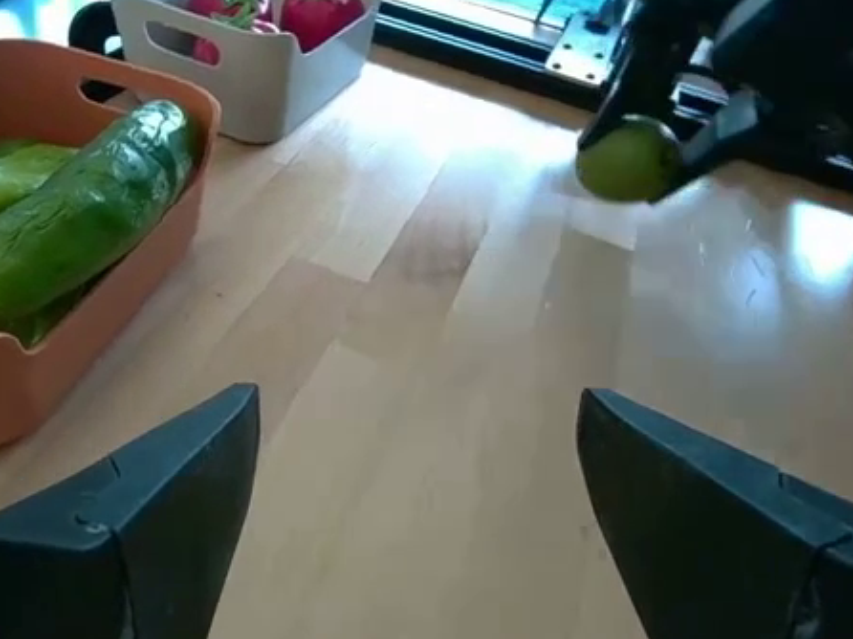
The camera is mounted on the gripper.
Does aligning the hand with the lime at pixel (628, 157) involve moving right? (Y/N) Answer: Y
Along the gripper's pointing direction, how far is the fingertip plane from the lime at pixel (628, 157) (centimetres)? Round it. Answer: about 26 centimetres
